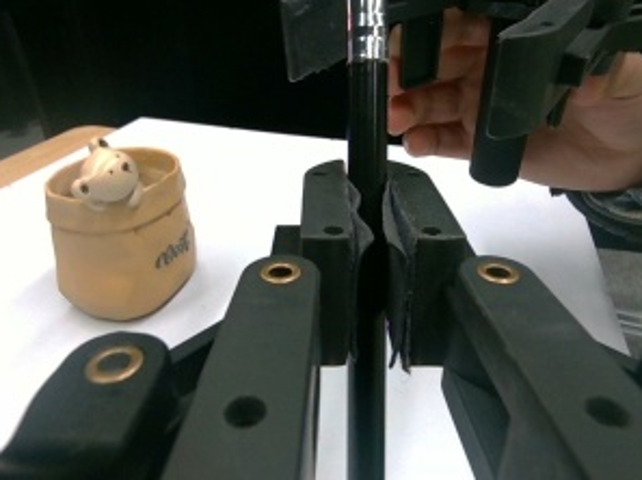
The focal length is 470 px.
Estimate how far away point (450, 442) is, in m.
0.213
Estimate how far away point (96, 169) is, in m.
0.229
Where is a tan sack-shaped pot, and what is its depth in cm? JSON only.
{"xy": [126, 247], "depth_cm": 25.6}
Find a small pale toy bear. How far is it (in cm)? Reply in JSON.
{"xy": [107, 184], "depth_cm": 23.0}
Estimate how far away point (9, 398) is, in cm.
23.1
